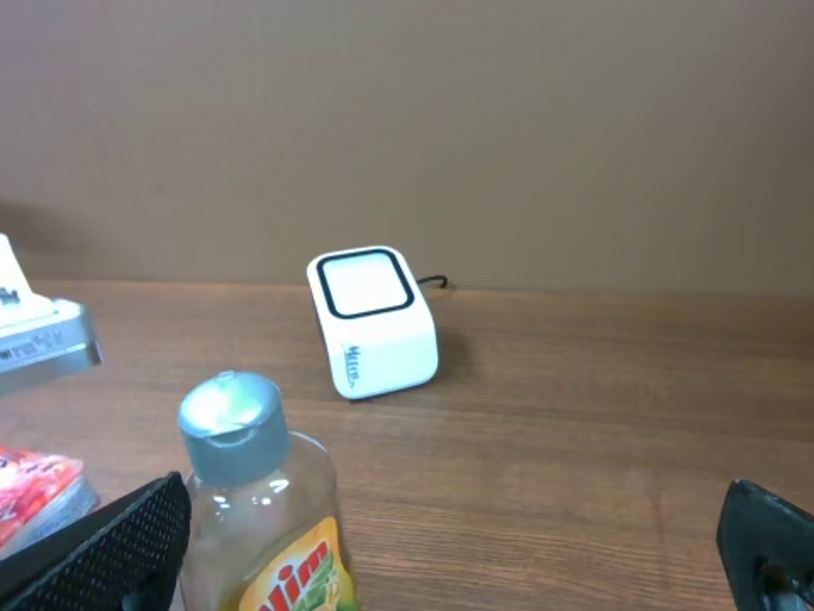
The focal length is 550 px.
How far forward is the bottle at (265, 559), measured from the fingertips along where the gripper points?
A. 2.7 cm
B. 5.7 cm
B. 5.7 cm
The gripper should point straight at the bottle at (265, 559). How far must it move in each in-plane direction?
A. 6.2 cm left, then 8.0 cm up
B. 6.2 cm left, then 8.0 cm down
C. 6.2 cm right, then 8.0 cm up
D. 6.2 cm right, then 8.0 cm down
B. 6.2 cm left, then 8.0 cm down
